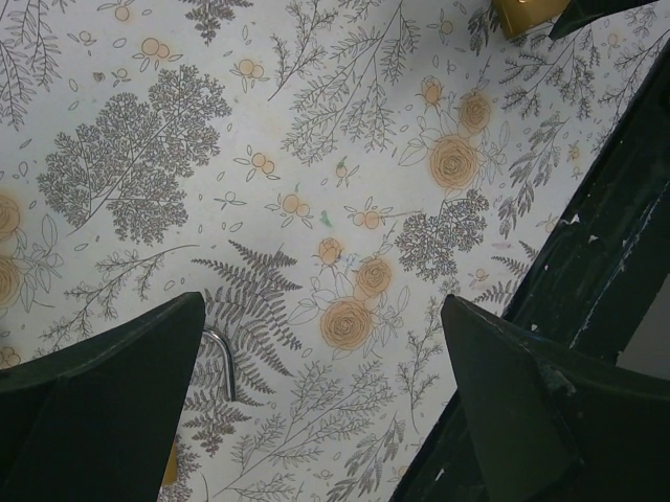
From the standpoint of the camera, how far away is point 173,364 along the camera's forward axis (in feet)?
0.401

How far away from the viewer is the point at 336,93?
0.285 meters

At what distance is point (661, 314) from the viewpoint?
1.240 feet

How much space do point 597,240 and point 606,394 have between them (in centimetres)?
34.8

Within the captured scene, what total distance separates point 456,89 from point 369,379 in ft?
0.753

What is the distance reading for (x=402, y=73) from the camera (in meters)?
0.294

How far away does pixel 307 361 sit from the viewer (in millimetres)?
305

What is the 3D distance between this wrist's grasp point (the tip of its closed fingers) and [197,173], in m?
0.165

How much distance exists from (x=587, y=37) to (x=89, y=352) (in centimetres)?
40.2

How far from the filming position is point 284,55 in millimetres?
275

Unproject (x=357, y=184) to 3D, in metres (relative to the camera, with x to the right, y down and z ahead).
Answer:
(0.022, -0.051, 0.297)

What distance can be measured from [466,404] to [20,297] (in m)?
0.272

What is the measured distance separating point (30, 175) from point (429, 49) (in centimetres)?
28.0

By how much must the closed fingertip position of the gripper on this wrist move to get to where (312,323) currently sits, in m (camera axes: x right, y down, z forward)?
(-0.009, 0.033, 0.153)

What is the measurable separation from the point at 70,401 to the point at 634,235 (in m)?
0.431

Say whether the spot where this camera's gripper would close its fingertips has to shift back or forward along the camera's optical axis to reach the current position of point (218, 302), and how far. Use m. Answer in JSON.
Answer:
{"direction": "forward", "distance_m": 0.136}

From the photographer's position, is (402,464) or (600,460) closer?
(600,460)

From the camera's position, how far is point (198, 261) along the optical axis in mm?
279

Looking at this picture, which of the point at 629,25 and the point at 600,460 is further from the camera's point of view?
the point at 629,25

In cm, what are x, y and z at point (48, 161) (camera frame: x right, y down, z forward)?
(-17.2, -5.8, 25.1)

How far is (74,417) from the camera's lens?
7.5 cm

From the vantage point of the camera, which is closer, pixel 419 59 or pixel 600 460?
pixel 600 460

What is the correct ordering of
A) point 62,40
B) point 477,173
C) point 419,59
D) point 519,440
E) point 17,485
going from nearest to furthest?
point 17,485 < point 519,440 < point 62,40 < point 419,59 < point 477,173

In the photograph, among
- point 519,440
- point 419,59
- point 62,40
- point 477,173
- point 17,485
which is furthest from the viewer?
point 477,173

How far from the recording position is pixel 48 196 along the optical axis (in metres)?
0.254

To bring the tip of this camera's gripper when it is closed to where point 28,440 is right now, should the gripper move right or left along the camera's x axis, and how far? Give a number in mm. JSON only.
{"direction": "left", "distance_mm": 45}

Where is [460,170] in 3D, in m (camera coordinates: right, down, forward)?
(0.102, -0.064, 0.314)
